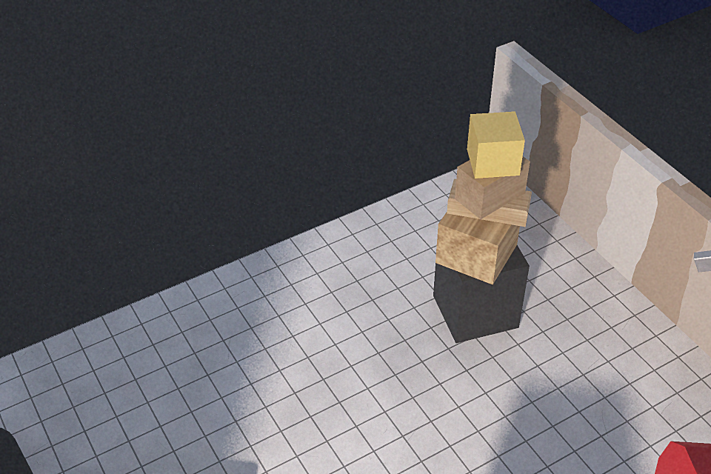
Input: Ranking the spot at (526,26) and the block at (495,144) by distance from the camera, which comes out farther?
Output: The spot at (526,26)
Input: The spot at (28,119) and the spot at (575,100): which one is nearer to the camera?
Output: The spot at (575,100)
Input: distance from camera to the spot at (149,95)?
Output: About 2.46 metres
